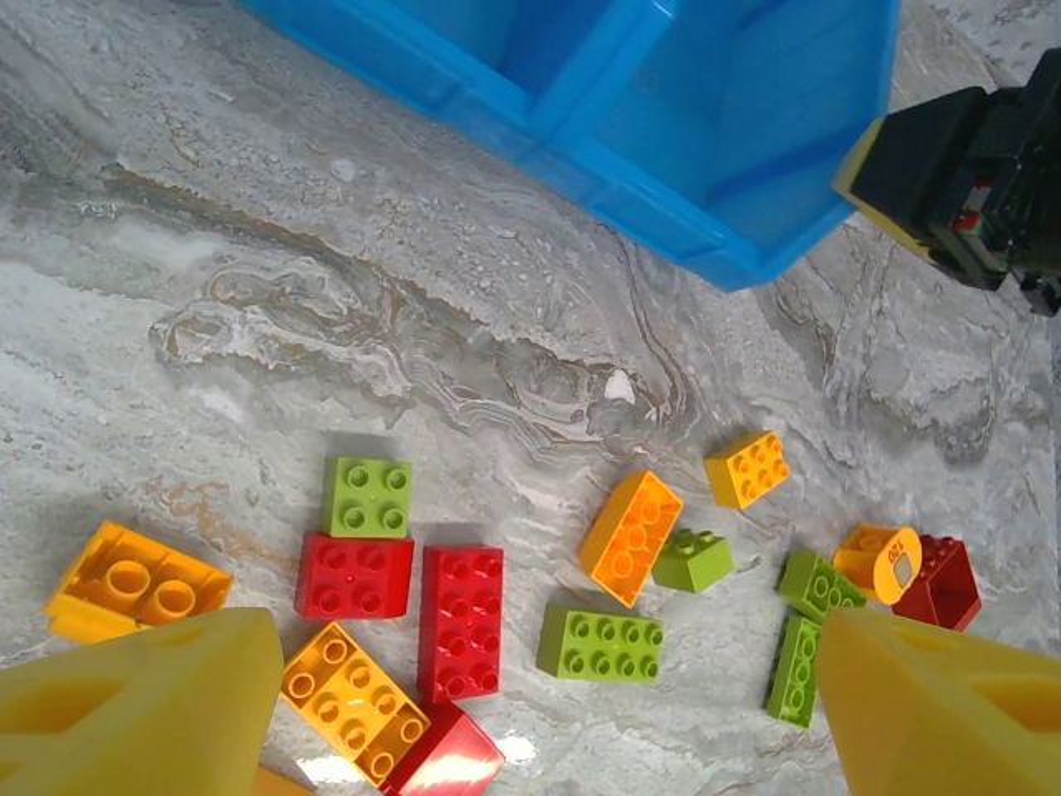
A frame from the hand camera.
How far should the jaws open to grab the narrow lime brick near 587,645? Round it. About 3 cm
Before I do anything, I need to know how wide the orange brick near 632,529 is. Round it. About 4 cm
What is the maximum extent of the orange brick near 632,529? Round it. About 6 cm
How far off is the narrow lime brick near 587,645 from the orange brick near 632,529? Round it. About 6 cm
